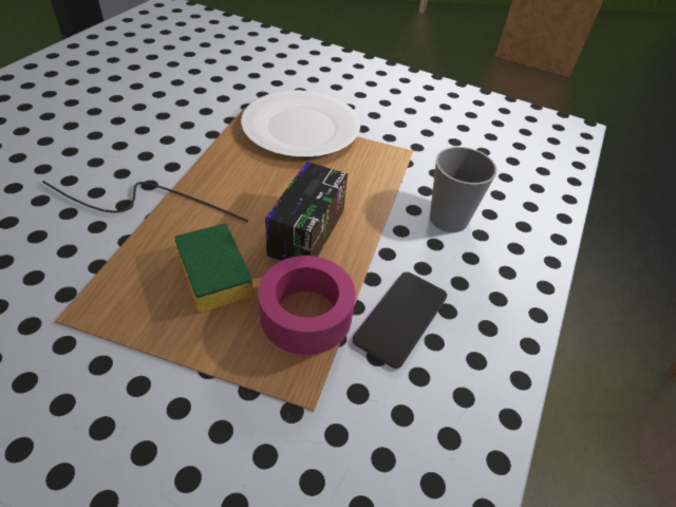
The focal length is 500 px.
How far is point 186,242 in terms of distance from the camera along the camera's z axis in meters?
0.656

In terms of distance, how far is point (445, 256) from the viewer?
727mm

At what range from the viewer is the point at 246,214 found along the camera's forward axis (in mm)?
751

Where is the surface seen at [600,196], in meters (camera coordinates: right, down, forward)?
(1.197, -0.258, 2.297)

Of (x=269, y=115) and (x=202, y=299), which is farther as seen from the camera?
(x=269, y=115)

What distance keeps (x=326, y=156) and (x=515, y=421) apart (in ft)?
1.686

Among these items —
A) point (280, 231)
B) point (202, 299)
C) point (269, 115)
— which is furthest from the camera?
point (269, 115)

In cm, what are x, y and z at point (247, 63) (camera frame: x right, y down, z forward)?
(-19.2, -40.3, 107.1)

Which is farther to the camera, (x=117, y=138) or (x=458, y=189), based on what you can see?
(x=117, y=138)

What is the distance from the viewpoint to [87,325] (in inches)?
23.63

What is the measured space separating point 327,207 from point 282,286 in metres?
0.124

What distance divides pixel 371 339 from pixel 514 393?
177 millimetres

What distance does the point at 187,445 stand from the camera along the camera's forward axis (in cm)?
51.6

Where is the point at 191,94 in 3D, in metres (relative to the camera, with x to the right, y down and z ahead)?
(-0.282, -0.307, 0.972)

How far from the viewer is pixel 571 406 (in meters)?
1.566

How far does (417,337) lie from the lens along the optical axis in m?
0.618

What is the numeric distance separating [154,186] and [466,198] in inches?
18.42

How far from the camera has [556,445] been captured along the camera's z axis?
147.5cm

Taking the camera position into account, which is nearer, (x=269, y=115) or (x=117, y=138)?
(x=117, y=138)

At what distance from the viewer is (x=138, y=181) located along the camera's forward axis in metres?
0.789

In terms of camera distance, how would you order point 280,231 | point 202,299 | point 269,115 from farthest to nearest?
point 269,115 → point 280,231 → point 202,299

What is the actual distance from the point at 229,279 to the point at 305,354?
0.431 ft

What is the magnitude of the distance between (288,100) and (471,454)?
2.296 feet
